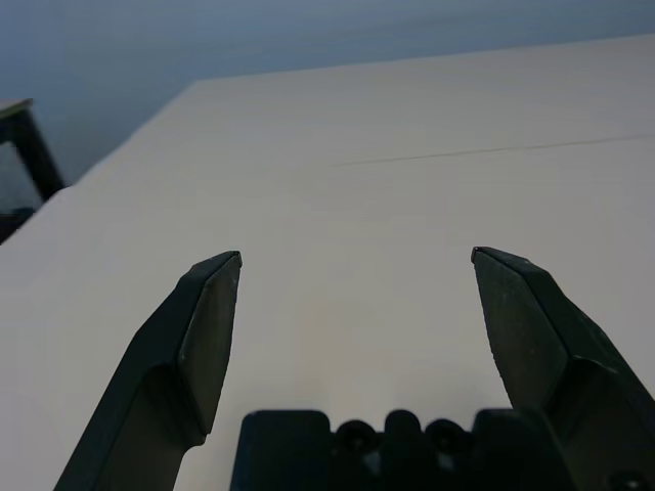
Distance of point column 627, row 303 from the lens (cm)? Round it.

23 centimeters.

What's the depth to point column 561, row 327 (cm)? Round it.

8 centimeters.

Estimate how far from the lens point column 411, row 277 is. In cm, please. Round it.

27 centimeters.

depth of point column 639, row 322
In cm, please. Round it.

22 centimeters.

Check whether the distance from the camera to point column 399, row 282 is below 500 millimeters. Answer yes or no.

Yes.

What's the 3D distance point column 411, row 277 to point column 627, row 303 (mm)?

124 millimeters.

